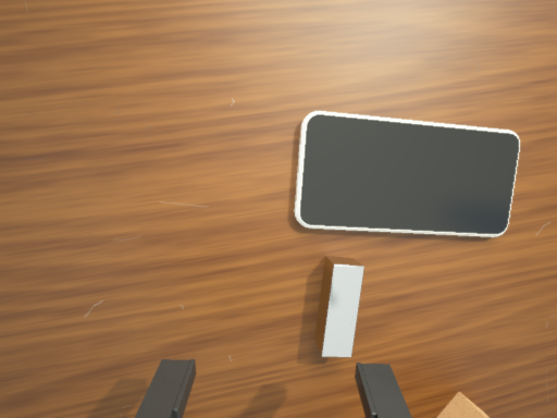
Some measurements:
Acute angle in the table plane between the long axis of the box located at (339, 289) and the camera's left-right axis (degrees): 84
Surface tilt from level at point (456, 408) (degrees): 90
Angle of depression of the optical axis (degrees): 80
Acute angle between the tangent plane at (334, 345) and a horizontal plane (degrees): 0
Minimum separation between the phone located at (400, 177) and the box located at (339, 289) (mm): 18
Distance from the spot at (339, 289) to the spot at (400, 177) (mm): 78
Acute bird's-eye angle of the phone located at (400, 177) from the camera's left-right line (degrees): 4
